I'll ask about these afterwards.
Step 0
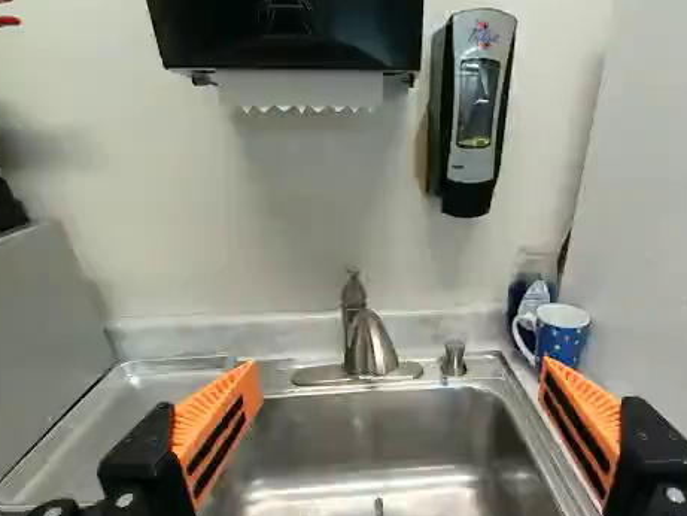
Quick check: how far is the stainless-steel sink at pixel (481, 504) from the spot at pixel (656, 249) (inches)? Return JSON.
{"value_in": 21.0}
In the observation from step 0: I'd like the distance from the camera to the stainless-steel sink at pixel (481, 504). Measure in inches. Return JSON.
{"value_in": 23.6}
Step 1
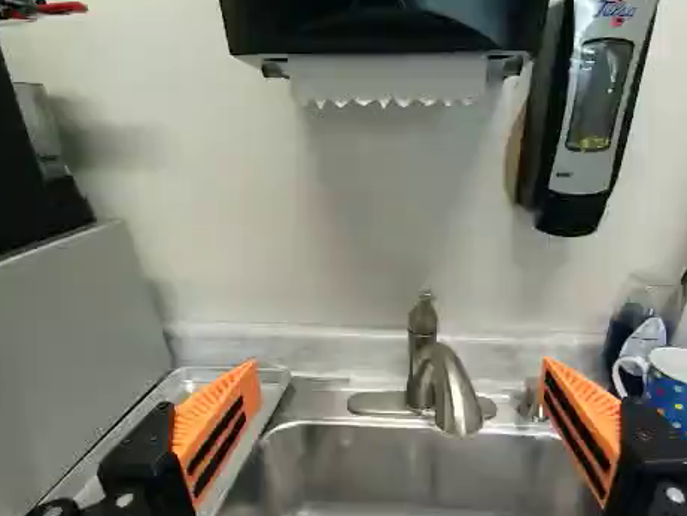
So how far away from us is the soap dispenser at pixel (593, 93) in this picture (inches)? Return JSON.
{"value_in": 15.9}
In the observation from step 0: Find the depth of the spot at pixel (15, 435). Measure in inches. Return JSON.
{"value_in": 21.5}
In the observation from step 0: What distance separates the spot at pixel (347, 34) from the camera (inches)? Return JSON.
{"value_in": 16.5}
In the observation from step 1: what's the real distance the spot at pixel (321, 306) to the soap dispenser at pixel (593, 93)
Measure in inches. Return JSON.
{"value_in": 21.1}
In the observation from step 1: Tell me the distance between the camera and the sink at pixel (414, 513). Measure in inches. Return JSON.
{"value_in": 22.8}
